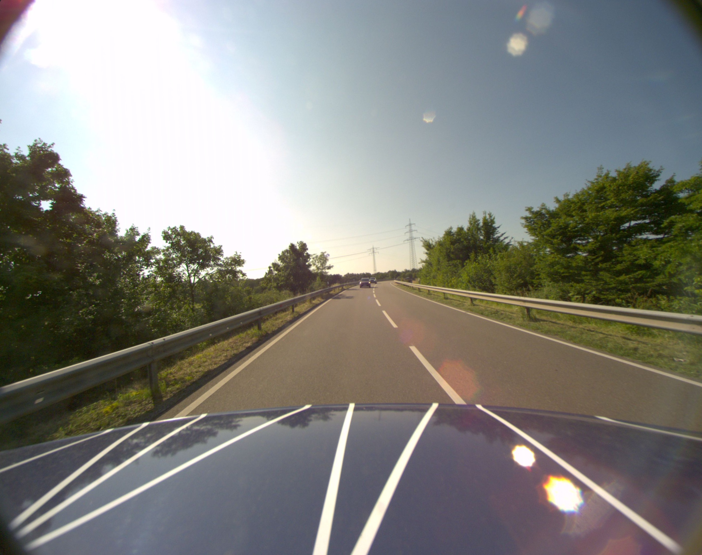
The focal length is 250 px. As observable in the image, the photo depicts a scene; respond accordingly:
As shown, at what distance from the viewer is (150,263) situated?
8377mm

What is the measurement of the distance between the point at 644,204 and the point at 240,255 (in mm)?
16151

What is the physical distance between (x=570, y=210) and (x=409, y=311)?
8215 mm

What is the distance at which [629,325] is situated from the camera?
478cm

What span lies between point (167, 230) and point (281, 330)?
7.49 m

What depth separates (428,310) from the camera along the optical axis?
11938mm

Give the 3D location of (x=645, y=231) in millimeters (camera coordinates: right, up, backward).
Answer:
(10283, 1692, -8644)

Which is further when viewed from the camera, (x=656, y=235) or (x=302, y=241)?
(x=302, y=241)

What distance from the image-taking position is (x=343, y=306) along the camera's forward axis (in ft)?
47.2

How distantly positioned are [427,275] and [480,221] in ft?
38.2

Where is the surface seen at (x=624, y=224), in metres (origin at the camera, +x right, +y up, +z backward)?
(9.57, 1.96, -8.67)

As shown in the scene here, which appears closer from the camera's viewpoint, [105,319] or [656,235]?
[105,319]

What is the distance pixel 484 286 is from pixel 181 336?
15926 mm

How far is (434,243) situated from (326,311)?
1876cm

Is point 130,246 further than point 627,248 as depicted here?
No

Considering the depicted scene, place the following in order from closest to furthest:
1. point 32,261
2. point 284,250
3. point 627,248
1. point 32,261
2. point 627,248
3. point 284,250

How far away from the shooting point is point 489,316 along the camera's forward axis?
9130 mm

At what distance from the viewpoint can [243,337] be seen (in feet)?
25.8

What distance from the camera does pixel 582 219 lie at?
9.60 meters

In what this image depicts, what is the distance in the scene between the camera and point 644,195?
27.2ft

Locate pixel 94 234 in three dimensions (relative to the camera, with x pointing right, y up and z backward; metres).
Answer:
(-7.53, 1.34, -7.18)

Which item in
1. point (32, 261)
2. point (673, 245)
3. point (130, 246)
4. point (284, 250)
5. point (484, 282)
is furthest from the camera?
point (284, 250)

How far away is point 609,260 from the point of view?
896 cm
